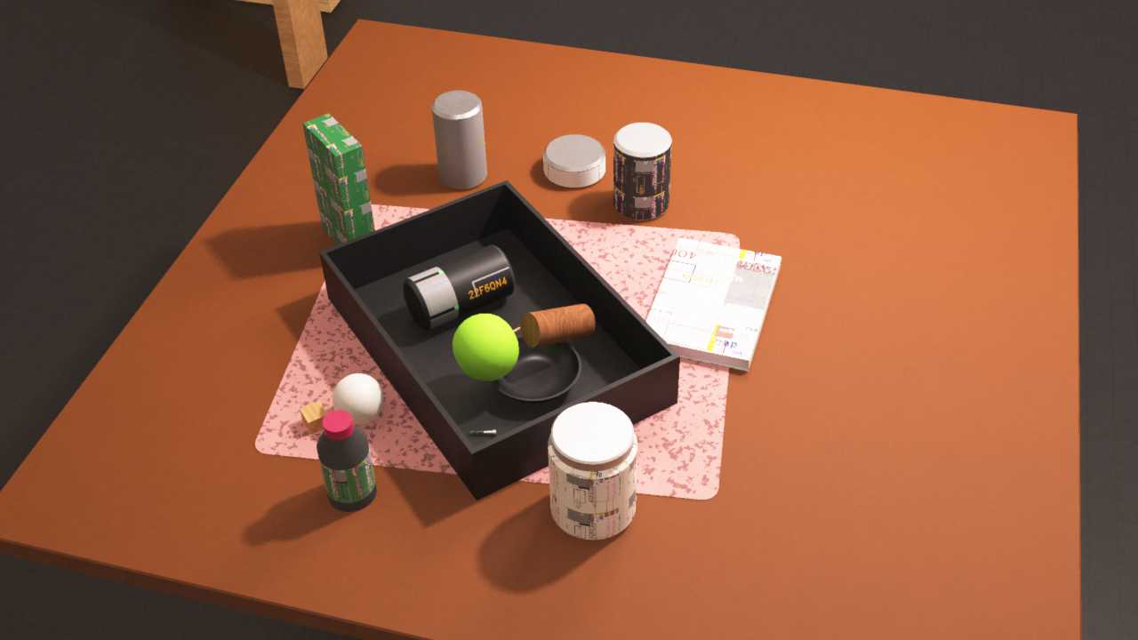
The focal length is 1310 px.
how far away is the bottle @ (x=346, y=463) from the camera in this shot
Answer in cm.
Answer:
133
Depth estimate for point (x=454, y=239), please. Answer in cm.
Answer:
167
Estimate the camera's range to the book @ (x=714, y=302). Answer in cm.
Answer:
158
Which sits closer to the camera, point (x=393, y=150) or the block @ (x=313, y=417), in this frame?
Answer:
block @ (x=313, y=417)
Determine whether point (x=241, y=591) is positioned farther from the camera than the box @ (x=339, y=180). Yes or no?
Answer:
no
